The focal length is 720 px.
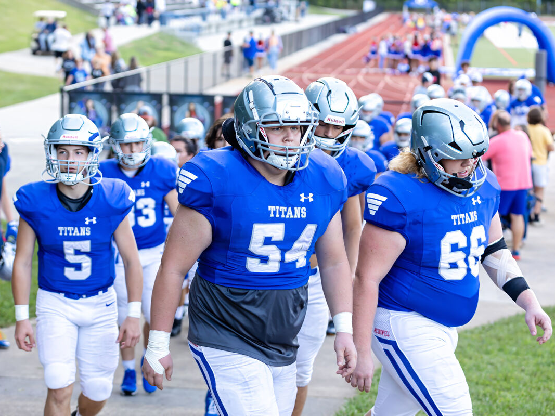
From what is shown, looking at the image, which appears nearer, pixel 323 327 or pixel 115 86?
pixel 323 327

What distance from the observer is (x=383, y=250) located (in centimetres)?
354

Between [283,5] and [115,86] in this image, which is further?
[283,5]

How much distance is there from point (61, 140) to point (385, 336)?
2.22 m

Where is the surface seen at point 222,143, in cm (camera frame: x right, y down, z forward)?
(-43, -51, 565)

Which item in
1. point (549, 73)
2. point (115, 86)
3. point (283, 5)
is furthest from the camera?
point (283, 5)

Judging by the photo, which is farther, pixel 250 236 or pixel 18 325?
pixel 18 325

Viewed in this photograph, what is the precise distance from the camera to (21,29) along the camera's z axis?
3768cm

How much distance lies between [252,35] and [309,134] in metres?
27.2

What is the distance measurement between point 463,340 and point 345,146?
296cm

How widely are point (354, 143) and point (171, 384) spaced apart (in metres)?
3.20

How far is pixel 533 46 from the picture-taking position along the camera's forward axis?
60199 millimetres

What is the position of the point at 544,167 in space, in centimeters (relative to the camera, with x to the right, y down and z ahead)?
(435, -67, 1178)

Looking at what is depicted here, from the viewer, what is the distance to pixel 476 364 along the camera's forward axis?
612 centimetres

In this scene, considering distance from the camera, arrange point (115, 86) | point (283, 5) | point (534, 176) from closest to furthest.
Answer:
point (534, 176)
point (115, 86)
point (283, 5)

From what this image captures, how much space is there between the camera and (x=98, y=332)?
14.6 feet

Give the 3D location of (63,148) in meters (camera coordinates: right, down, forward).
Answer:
(-1.30, -0.36, 4.34)

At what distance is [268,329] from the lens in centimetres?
328

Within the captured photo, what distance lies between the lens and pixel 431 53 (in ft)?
125

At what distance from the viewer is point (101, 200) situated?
4.37 m

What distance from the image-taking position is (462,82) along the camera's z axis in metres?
14.7

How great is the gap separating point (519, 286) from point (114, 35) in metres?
37.2

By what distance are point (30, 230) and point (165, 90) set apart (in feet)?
52.2
